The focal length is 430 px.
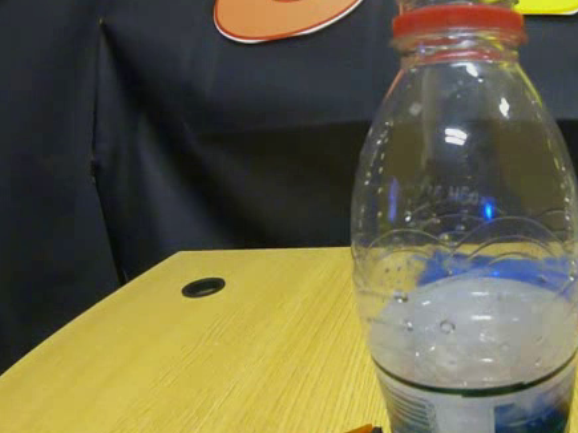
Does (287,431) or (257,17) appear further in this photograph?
(257,17)

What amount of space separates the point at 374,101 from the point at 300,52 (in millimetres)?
134

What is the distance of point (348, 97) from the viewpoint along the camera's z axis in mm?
502

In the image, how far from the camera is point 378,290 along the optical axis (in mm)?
92

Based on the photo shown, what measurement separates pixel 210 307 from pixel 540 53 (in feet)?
1.553

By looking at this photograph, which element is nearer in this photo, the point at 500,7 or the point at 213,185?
the point at 500,7

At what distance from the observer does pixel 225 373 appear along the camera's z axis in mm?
296

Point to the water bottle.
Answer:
(471, 303)

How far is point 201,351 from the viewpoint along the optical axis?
33.7 cm

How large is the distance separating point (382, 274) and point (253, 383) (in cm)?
22.5

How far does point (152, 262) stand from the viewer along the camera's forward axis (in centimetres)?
72.8

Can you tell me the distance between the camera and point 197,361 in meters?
0.321

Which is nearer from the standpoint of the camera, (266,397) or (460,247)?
(460,247)

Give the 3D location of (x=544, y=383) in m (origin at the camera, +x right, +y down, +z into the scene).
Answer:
(0.055, 0.044, 0.075)

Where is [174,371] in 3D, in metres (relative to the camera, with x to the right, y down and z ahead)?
(-0.103, 0.128, 0.311)

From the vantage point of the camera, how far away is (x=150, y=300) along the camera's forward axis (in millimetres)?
477

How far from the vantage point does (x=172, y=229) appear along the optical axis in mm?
697

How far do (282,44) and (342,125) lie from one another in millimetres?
163
